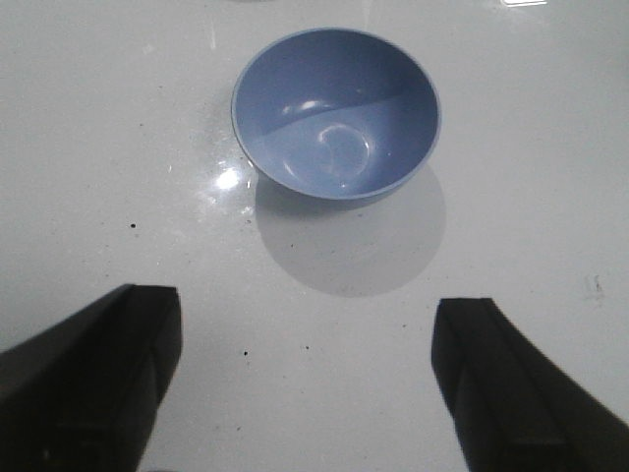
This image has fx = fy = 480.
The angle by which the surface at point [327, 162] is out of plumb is 88 degrees.
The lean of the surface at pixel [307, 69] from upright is 21 degrees.
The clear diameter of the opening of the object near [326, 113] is 12.8 cm.
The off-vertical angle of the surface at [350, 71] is 24 degrees.
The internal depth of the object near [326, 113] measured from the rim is 5.6 cm.
